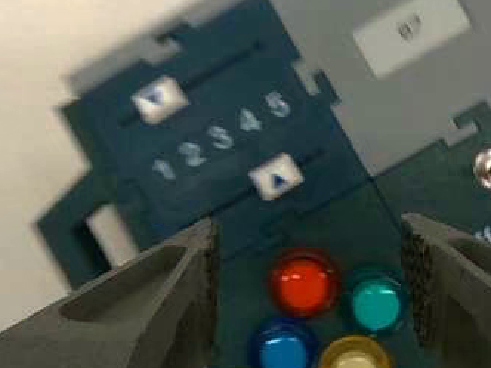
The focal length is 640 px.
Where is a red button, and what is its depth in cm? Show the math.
Location: (303, 283)
Opposite edges: (269, 285), (336, 285)
Apparent size = 336 - 269 = 67 px
Real size ≈ 3.0 cm
Distance from the camera = focal length × real size / apparent size = 640 × 3.0 / 67 = 28.7 cm
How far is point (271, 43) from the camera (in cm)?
29.3
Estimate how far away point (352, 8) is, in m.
0.292
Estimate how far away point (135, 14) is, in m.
0.382
